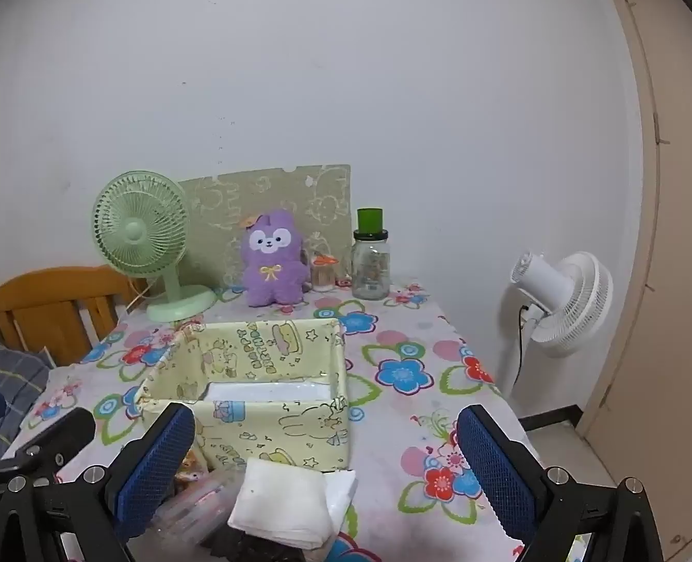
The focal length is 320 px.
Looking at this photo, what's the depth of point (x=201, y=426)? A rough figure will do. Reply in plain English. Looks like 24cm.
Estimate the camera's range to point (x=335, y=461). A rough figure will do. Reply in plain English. 26cm or so.
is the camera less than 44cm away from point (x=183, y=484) Yep
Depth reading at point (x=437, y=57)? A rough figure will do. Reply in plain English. Roughly 64cm.
